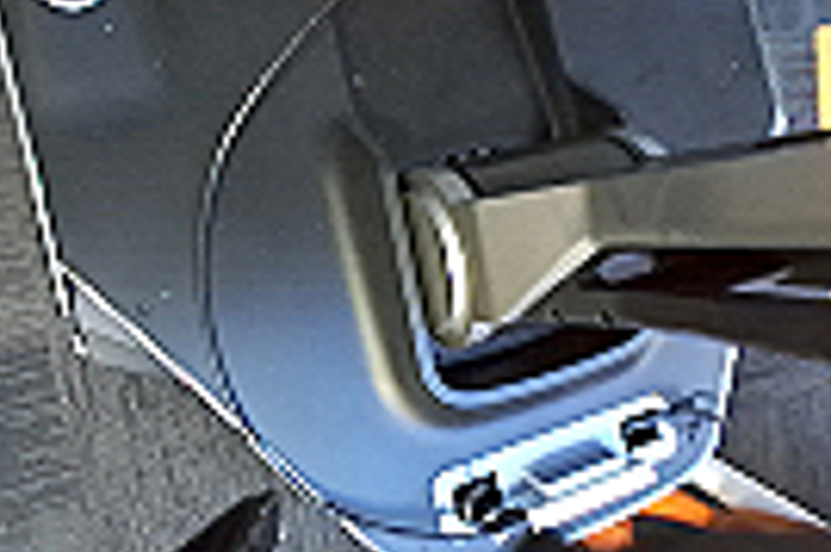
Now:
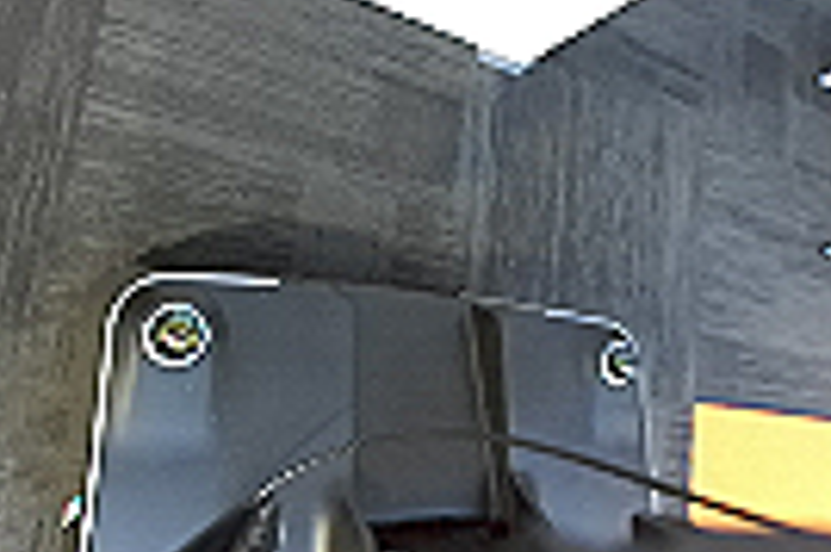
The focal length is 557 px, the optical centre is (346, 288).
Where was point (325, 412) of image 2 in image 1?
[298, 37]
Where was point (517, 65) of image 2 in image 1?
out of view
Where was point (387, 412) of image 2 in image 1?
[388, 40]
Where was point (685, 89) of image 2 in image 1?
out of view
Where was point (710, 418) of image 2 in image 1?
out of view
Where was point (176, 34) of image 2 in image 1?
out of view
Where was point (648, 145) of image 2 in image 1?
out of view
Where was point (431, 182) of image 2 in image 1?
out of view
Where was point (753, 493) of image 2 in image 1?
out of view
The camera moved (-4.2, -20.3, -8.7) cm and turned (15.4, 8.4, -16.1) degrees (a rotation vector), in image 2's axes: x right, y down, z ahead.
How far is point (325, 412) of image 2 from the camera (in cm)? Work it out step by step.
Match in image 1: (298, 37)
Lens distortion: small
With the camera's turn undone = (298, 37) rotated by (-15.4, -8.4, 16.1) degrees = (269, 183)
Shift in y = 183 − 412 = -229 px
Pixels from centre = 183 − 288 = -105 px
Depth = (focal length × move down − pixels from centre × move ahead) ÷ shift = (557 × (-20.3) − (-105) × (-8.7)) ÷ (-229) = (-11307.1 − 913.5) ÷ (-229) = -12220.6 ÷ (-229) = 53.4 cm
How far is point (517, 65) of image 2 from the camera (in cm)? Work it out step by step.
Match in image 1: out of view, so can't triangulate
Depth ≈ 106.2 cm
